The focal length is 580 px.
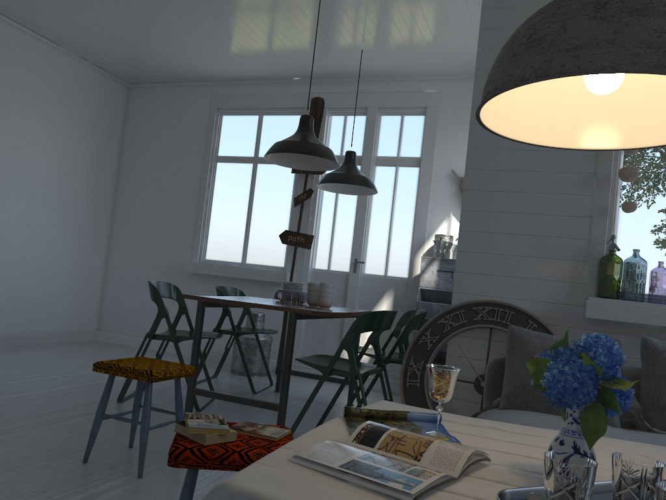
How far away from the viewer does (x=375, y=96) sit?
6927 millimetres

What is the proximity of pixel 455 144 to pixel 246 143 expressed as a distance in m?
2.75

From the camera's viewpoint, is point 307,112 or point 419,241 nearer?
point 419,241

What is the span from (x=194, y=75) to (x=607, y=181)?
220 inches

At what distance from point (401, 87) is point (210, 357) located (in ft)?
13.5

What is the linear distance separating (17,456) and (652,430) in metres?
3.43

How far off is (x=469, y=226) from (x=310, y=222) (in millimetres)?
3264

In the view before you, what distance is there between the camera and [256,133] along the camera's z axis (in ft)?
24.8

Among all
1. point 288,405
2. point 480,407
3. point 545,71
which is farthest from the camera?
point 288,405

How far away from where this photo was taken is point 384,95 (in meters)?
6.89

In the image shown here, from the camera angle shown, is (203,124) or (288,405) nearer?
(288,405)

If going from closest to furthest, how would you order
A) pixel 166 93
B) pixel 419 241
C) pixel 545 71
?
pixel 545 71, pixel 419 241, pixel 166 93

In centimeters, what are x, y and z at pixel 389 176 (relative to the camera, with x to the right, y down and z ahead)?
(68, -100, 687)

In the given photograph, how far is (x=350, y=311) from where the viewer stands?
15.9 feet

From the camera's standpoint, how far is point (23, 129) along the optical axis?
6.74 meters

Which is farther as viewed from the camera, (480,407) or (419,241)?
(419,241)

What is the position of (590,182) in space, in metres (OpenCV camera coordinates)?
(1.72, -0.52, 3.85)

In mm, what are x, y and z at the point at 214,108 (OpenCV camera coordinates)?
(-1589, -2034, 7721)

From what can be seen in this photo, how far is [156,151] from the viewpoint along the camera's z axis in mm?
8013

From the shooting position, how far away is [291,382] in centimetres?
643

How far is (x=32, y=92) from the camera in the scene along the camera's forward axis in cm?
680

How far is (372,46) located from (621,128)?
190 inches

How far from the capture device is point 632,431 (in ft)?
9.86
